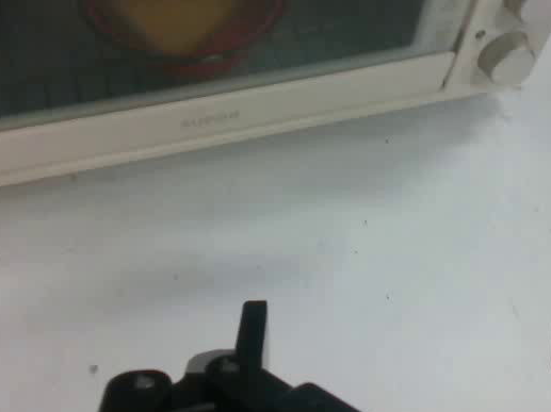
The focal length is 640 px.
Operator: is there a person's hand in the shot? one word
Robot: No
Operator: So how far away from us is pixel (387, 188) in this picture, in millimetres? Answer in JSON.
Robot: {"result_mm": 518}
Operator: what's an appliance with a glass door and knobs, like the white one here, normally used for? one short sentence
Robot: It's normally used for heating or cooking food.
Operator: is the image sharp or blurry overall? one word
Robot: Blurry
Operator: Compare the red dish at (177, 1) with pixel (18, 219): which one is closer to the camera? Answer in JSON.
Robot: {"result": "red dish at (177, 1)"}
